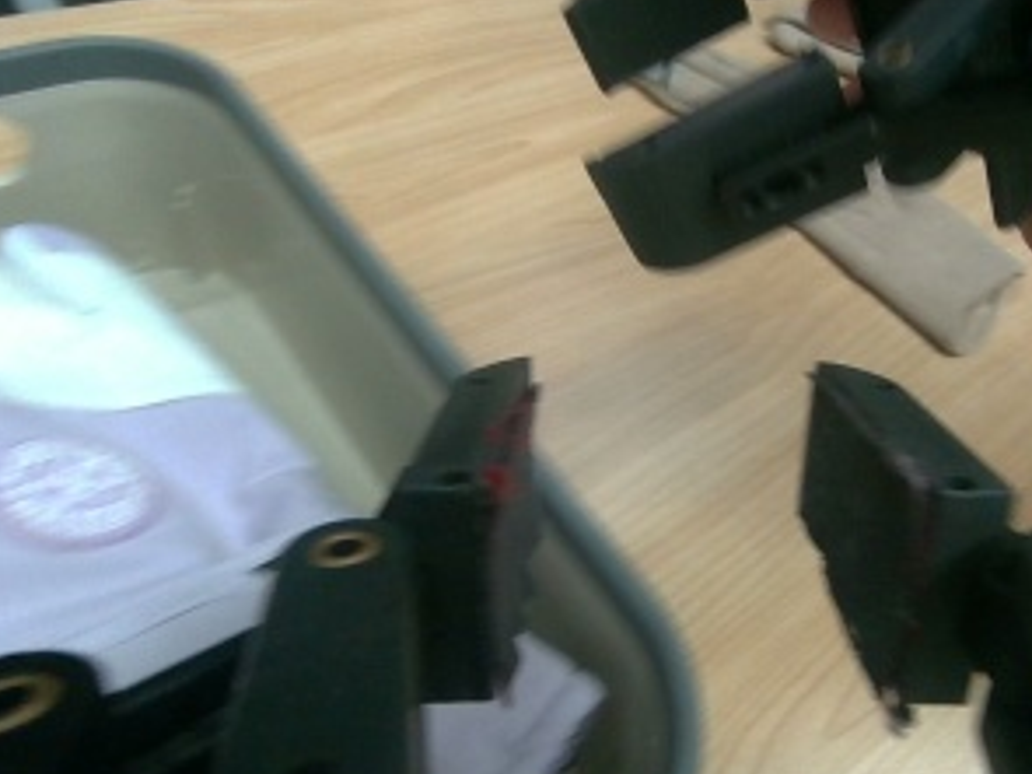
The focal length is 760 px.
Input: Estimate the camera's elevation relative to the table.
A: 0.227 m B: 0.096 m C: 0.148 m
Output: A
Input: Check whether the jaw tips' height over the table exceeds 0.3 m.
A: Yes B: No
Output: B
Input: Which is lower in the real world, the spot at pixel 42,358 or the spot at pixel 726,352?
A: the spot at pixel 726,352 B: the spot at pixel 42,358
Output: A
